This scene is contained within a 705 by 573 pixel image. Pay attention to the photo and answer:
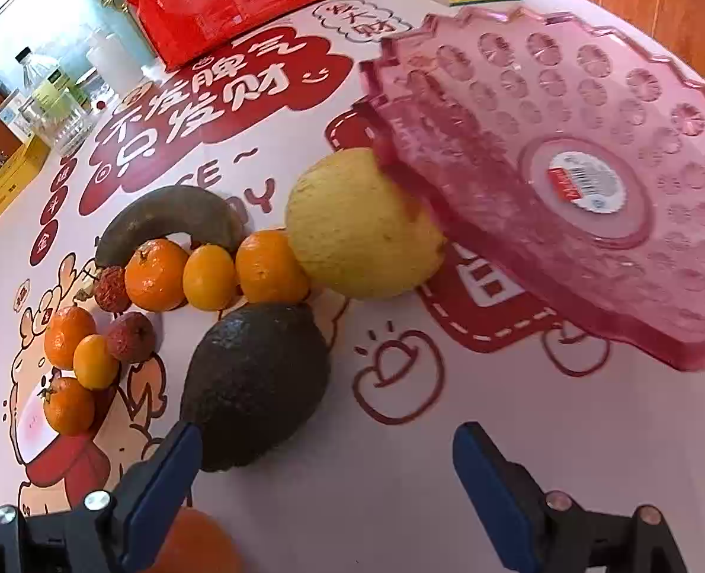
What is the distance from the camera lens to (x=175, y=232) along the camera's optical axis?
0.231 meters

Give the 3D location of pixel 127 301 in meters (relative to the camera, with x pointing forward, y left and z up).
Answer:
(0.215, 0.155, -0.007)

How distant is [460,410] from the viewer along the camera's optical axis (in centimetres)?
15.1

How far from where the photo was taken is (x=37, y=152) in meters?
0.421

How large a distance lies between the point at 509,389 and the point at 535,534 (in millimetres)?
95

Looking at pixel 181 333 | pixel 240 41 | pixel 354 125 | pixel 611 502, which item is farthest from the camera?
pixel 240 41

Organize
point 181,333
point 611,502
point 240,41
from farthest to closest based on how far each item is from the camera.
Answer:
point 240,41, point 181,333, point 611,502

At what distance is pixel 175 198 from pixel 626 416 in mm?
292

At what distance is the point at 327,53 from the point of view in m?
0.330

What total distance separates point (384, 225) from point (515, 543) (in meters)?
0.110

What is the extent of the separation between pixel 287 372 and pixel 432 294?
0.279 ft

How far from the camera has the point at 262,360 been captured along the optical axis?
0.133 m

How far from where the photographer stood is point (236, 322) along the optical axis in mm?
142

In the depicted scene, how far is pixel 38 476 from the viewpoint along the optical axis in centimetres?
17.0

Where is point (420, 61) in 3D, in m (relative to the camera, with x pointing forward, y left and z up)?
(0.193, -0.044, 0.142)

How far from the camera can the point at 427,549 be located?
0.124m

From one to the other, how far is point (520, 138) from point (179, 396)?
10.60 inches

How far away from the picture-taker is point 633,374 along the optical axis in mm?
138

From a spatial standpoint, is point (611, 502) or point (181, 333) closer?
point (611, 502)

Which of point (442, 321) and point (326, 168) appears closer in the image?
point (326, 168)

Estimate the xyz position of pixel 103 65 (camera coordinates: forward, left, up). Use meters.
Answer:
(0.398, 0.383, 0.373)

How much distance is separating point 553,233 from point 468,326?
0.075m

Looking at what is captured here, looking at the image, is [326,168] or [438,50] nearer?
[326,168]
